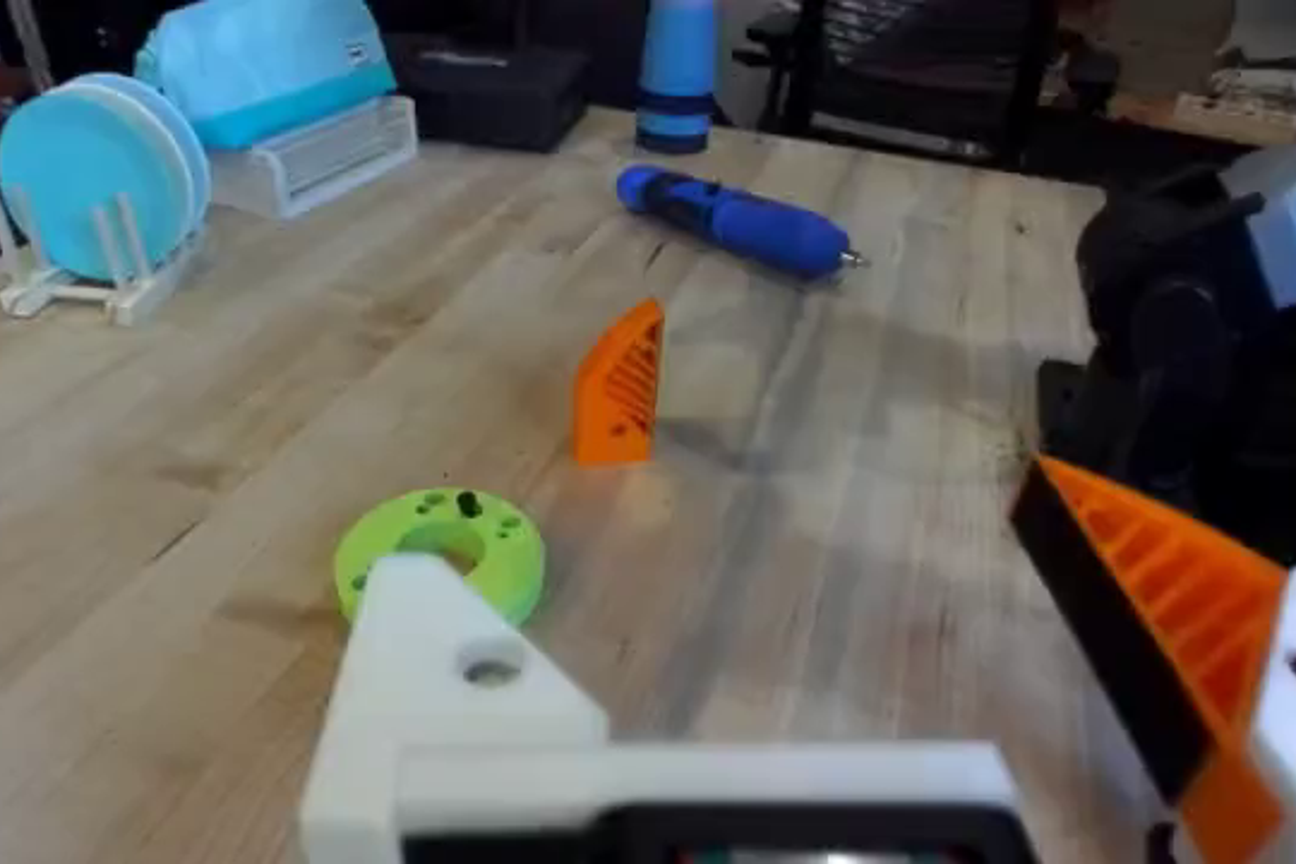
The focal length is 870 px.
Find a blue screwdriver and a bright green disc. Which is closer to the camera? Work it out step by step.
Blue screwdriver: pixel (774, 231), depth ≈ 64.1 cm
Bright green disc: pixel (464, 526), depth ≈ 38.9 cm
Comparison: 38.9 < 64.1
Closer to the camera: bright green disc
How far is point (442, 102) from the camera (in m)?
0.830
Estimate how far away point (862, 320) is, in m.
0.604
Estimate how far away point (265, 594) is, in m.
0.376
